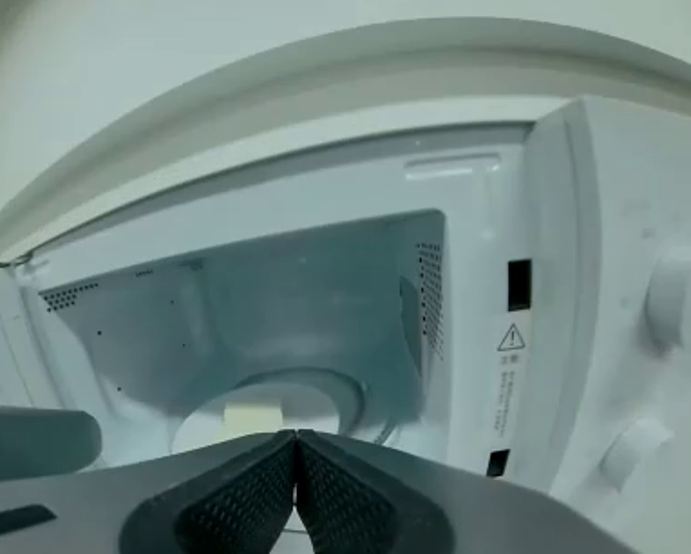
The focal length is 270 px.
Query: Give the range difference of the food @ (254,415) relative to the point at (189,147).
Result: 107 millimeters
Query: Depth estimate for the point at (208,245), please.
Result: 117 millimeters
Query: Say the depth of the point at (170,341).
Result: 309 millimeters
